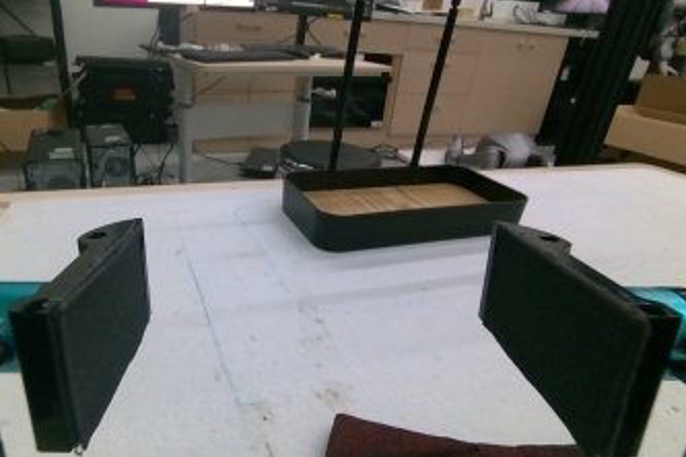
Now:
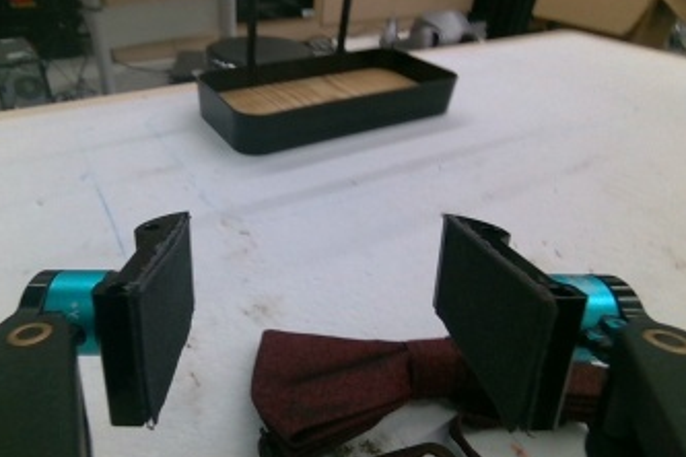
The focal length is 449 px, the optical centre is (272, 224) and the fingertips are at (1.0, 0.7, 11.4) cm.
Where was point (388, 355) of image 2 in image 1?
[458, 453]
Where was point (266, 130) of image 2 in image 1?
[343, 230]
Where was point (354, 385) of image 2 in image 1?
out of view
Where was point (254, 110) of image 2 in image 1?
[332, 210]
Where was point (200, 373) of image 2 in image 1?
[275, 446]
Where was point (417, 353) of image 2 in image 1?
[488, 456]
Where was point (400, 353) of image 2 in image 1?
[471, 453]
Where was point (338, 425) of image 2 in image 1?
out of view
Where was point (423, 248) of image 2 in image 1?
[490, 358]
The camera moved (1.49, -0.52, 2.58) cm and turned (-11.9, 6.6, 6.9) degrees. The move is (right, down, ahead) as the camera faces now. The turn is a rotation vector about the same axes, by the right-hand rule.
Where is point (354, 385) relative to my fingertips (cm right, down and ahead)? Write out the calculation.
Same point in image 1: out of view, so can't triangulate
Estimated depth ≈ 14.9 cm
Right of the camera = (x − centre x) × depth ÷ focal length = (354 − 272) × 14.9 ÷ 449 = 2.7 cm
Down from the camera = (y − centre y) × depth ÷ focal length = (385 − 224) × 14.9 ÷ 449 = 5.3 cm
Offset = (right, down, depth) − fingertips = (2.7, 5.3, 14.9) − (1.0, 0.7, 11.4) = (1.7, 4.6, 3.5) cm
If I closed now, would that point be between the fingertips? no
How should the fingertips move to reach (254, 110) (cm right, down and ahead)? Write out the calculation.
Same point in image 1: (332, 210)
Lens distortion: small
With the camera's turn undone = (332, 210) rotated by (11.9, -6.6, -6.9) degrees = (273, 111)
Shift in x = 273 − 254 = 19 px
Pixels from centre = 273 − 272 = 1 px
Depth = (focal length × move right − pixels from centre × move ahead) ÷ shift = (449 × 1.49 − 1 × 2.58) ÷ 19 = (669.01 − 2.58) ÷ 19 = 666.43 ÷ 19 = 35.1 cm
Right of the camera = (x − centre x) × depth ÷ focal length = (254 − 272) × 35.1 ÷ 449 = -1.4 cm
Down from the camera = (y − centre y) × depth ÷ focal length = (110 − 224) × 35.1 ÷ 449 = -8.9 cm
Offset = (right, down, depth) − fingertips = (-1.4, -8.9, 35.1) − (1.0, 0.7, 11.4) = (-2.4, -9.6, 23.7) cm
If I closed now, would that point be between the fingertips? no
